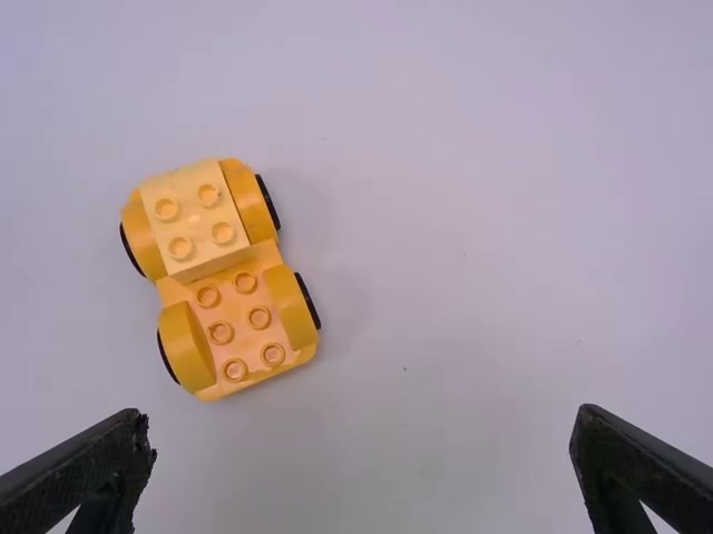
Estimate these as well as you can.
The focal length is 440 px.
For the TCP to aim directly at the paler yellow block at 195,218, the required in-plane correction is 62 millimeters left and 20 millimeters up.
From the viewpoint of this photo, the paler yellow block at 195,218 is 162 millimeters away.
